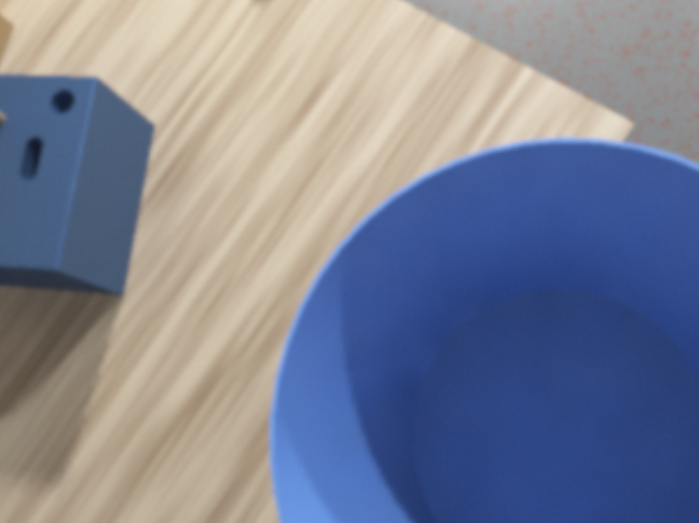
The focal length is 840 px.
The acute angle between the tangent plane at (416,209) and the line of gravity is 7°.
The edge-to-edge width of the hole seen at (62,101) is 1.0 centimeters.
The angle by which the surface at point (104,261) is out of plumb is 0°.
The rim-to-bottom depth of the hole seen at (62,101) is 0.8 centimeters.
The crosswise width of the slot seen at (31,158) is 0.7 centimeters.
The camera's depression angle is 72°.
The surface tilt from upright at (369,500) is 8°.
